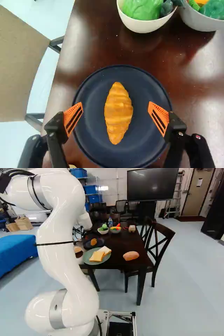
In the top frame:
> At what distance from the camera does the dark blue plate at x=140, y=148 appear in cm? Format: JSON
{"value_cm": 19.6}
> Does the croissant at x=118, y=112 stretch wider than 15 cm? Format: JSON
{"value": false}
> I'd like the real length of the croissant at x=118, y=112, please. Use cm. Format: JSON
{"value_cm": 14.0}
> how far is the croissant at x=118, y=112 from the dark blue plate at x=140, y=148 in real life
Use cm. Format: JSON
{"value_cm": 10.7}
